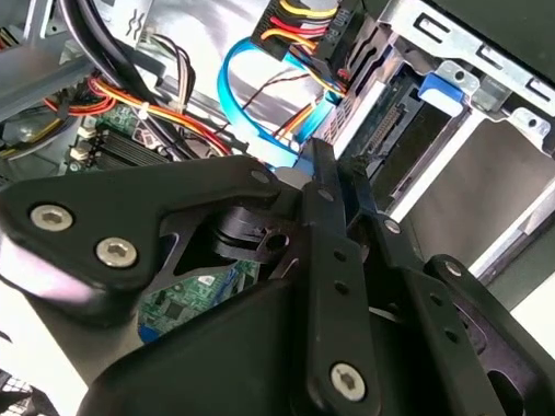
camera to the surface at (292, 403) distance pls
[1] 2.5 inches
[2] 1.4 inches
[1]

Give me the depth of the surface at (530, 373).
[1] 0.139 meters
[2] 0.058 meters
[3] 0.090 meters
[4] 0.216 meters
[3]

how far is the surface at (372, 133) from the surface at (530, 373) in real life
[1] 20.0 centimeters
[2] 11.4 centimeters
[2]

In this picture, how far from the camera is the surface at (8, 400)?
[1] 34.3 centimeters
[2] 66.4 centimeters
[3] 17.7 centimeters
[1]

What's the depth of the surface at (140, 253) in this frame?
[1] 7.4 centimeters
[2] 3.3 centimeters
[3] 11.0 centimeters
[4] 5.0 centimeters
[1]

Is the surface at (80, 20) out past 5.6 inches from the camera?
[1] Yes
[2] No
[1]

